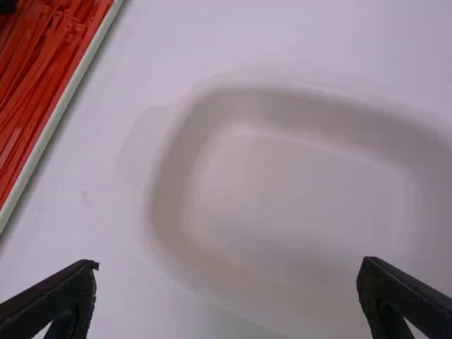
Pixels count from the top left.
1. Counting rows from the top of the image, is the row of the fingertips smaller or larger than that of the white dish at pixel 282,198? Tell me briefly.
The row number is larger for the fingertips.
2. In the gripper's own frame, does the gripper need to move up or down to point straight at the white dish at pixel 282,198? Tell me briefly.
Shift down.
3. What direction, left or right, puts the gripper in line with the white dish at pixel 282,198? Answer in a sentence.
Relative to the end effector, the white dish at pixel 282,198 falls on the right.
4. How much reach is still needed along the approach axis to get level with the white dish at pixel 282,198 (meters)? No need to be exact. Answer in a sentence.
The axial distance from the jaws to the white dish at pixel 282,198 is 0.10 meters.
